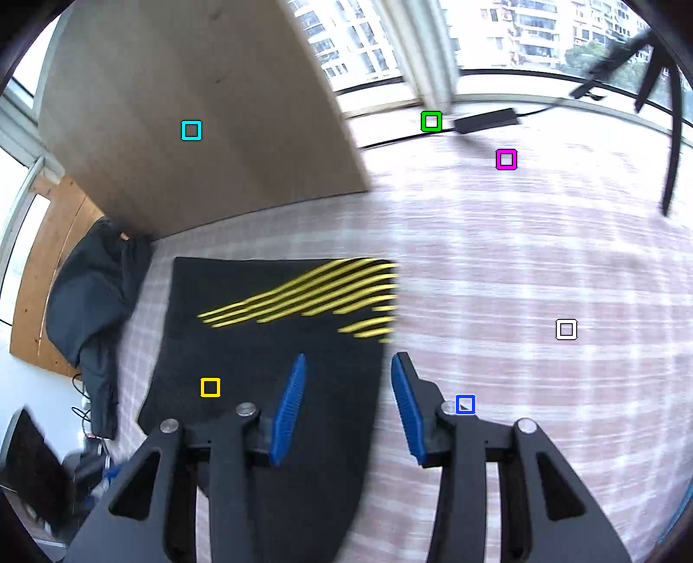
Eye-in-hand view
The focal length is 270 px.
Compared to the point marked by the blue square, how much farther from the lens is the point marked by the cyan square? Just about 49 millimeters.
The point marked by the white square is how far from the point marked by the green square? Close to 247 millimeters.
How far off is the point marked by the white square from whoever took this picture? Roughly 131 millimeters.
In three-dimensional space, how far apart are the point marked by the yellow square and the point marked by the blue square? I get 233 millimeters.
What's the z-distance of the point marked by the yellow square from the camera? Depth: 230 millimeters.
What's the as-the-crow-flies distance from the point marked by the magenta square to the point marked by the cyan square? It's about 300 millimeters.
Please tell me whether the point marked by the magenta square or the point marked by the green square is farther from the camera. The point marked by the green square is the more distant one.
